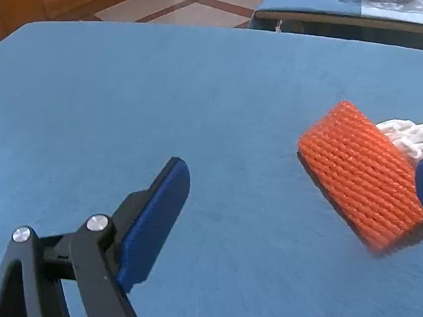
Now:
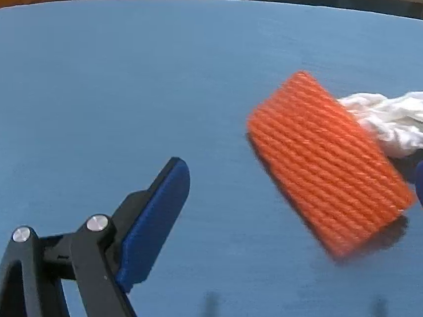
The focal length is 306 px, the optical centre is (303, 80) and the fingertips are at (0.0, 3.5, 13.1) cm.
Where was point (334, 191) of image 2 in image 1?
[374, 198]
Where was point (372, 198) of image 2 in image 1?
[404, 203]
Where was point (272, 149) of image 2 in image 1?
[322, 165]
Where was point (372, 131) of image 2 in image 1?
[403, 149]
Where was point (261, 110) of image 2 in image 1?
[311, 132]
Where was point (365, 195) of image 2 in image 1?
[398, 200]
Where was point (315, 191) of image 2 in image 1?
[358, 198]
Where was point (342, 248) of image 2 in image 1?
[380, 243]
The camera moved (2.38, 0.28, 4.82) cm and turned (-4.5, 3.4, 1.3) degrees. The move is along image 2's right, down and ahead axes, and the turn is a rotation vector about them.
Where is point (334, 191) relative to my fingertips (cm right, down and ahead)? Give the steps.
In image 1: (374, 198)
Lens distortion: too large to triangulate
Depth by eye ≈ 18.1 cm
Right of the camera ≈ 1.9 cm
Down from the camera ≈ 6.9 cm
From the fingertips = (right, down, depth) - fingertips = (1.9, 6.9, 18.1) - (0.0, 3.5, 13.1) = (1.9, 3.4, 5.0) cm
Between the fingers? no
